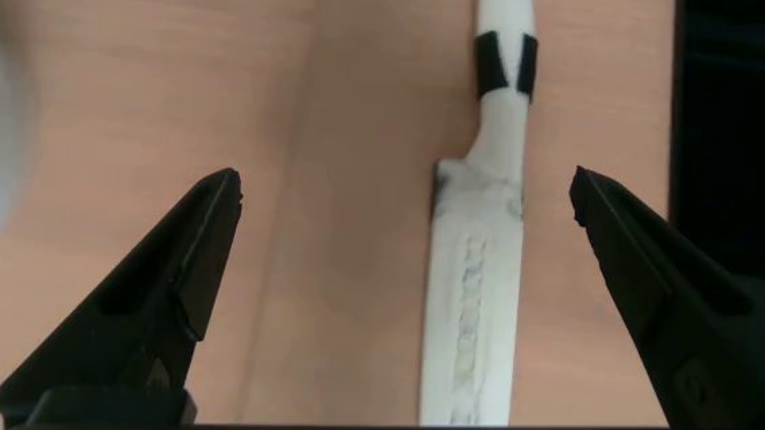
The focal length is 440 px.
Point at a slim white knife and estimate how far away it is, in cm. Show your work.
Pixel: (478, 260)
Opposite edges: (435, 186), (522, 192)
Size in the image = √((522 − 435)² + (192 − 186)²) = 87 px
True size ≈ 4.9 cm
Depth = focal length × true size ÷ size in the image = 440 × 4.9 ÷ 87 = 24.8 cm
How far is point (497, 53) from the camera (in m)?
0.247
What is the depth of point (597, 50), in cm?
26.9
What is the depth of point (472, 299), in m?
0.223
